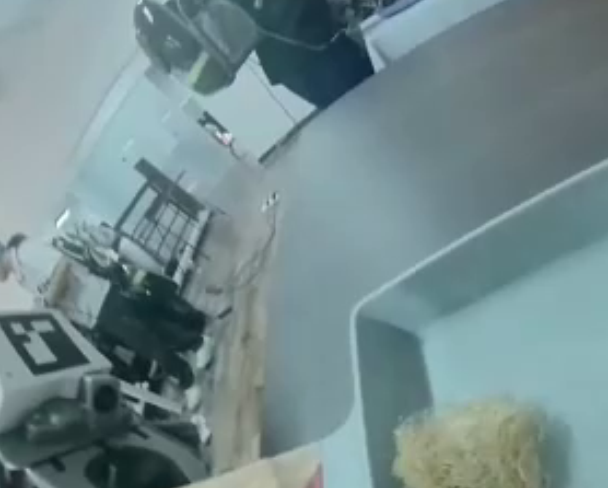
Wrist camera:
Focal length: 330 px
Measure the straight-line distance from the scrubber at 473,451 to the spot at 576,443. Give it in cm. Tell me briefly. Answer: It comes to 4.0 cm.
